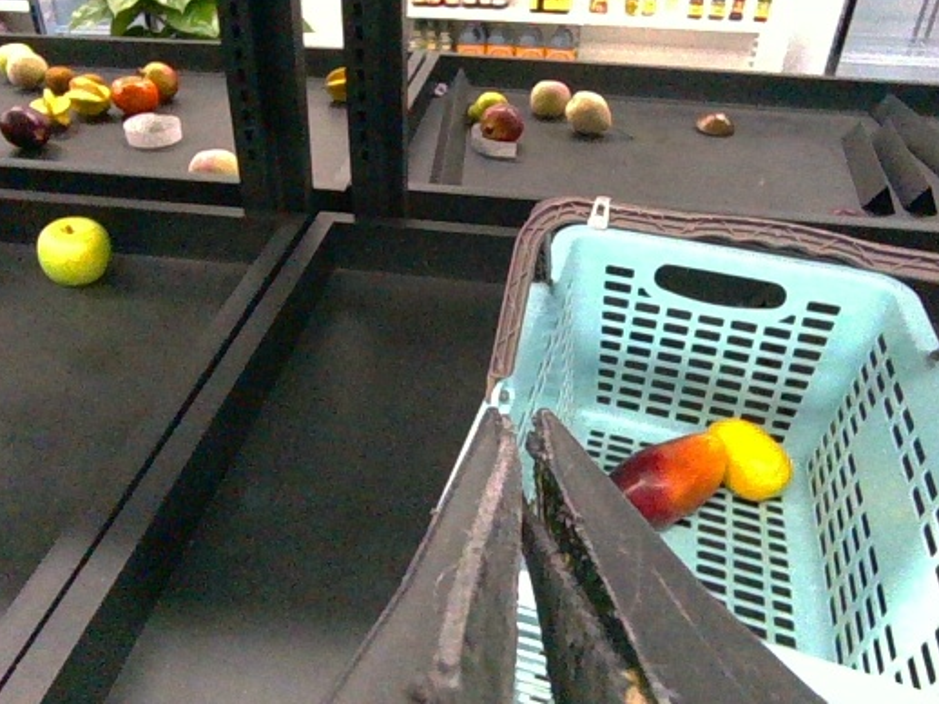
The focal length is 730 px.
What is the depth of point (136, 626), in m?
0.508
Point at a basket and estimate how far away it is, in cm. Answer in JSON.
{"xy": [881, 568], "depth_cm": 47.0}
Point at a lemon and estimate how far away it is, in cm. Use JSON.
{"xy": [758, 476], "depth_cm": 60.2}
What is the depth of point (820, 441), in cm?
63.0
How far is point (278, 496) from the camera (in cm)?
62.7
